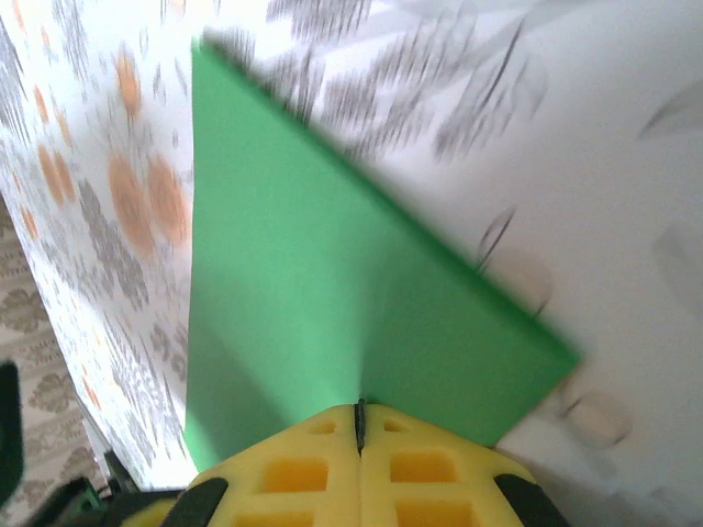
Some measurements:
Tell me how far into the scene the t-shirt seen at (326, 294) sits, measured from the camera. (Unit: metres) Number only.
not in view
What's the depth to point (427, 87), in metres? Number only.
0.059
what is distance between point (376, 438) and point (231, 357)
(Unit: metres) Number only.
0.082
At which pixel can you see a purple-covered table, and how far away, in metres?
not in this picture
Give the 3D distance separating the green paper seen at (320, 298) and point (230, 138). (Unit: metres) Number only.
0.043
